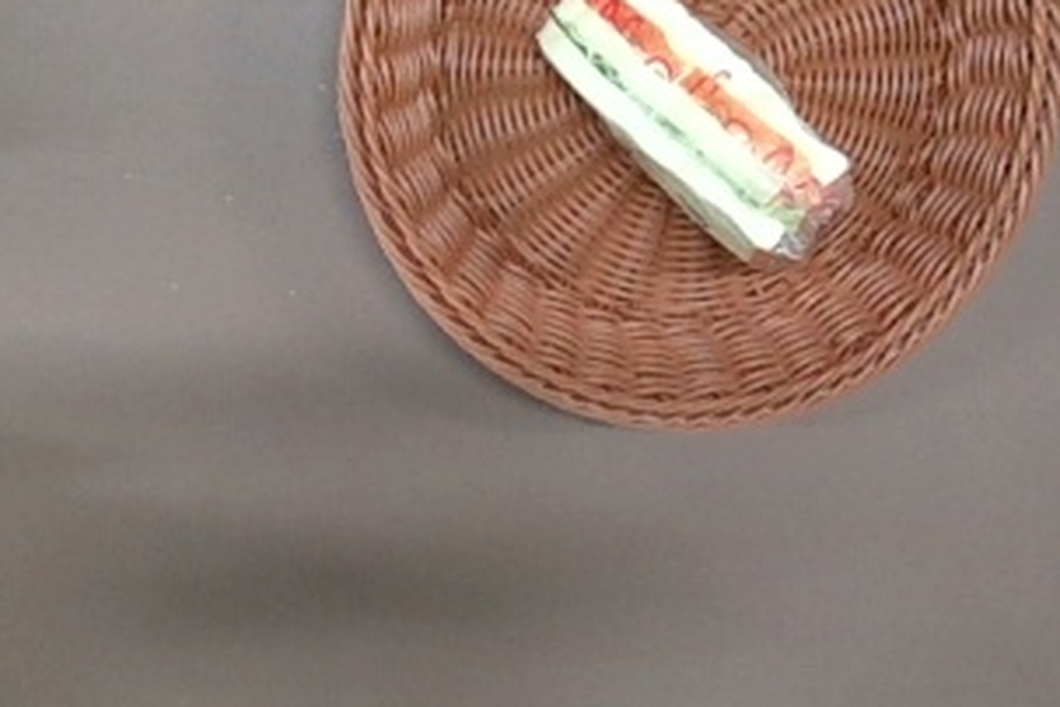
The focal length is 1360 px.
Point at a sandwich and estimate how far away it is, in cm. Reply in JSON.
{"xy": [697, 106], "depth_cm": 51.4}
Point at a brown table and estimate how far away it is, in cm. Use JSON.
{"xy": [173, 572], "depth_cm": 66.1}
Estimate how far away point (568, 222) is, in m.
0.604
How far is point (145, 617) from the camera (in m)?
0.668
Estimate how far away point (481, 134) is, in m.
0.591
